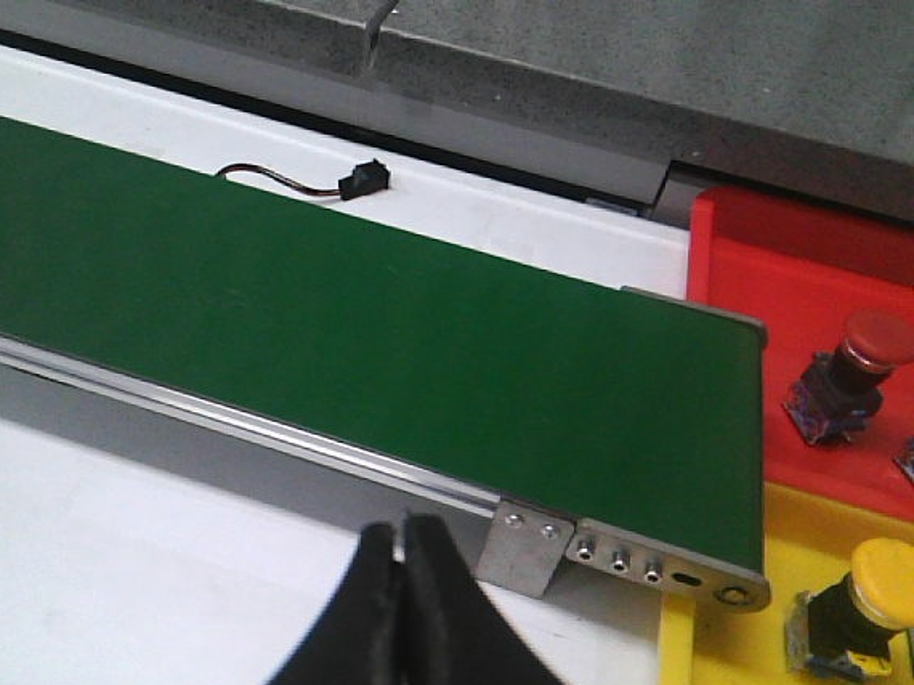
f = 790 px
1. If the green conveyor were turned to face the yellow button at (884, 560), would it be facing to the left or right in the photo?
right
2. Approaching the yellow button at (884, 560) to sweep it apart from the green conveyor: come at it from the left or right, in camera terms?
left
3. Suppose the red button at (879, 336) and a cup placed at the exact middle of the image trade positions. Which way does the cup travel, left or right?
right
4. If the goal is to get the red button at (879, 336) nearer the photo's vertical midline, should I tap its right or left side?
right
